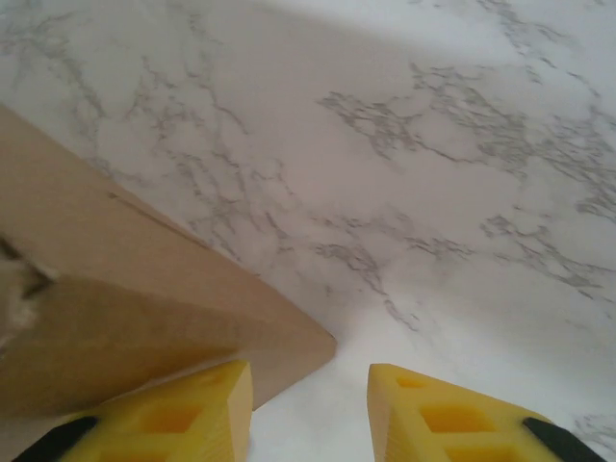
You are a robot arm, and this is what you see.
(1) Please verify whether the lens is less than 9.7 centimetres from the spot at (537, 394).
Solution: No
